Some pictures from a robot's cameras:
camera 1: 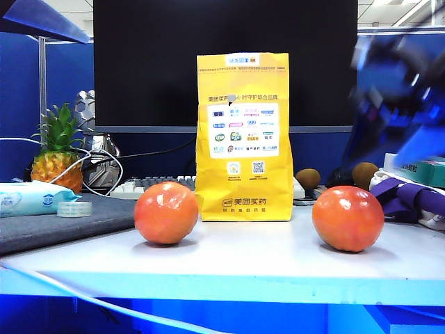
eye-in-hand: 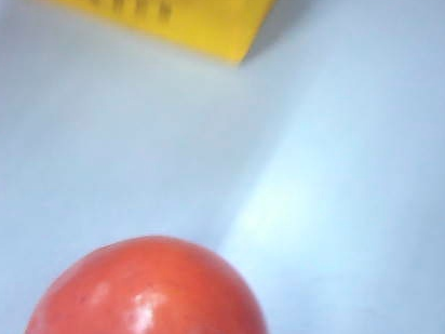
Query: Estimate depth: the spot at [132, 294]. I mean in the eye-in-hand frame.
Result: About 143 mm.
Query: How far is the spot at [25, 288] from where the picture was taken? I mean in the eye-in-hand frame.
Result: About 214 mm.
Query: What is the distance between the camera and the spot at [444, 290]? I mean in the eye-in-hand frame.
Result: About 212 mm.
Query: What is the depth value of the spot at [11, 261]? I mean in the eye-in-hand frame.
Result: About 221 mm.
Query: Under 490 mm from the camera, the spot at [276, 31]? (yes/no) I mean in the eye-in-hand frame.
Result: Yes.
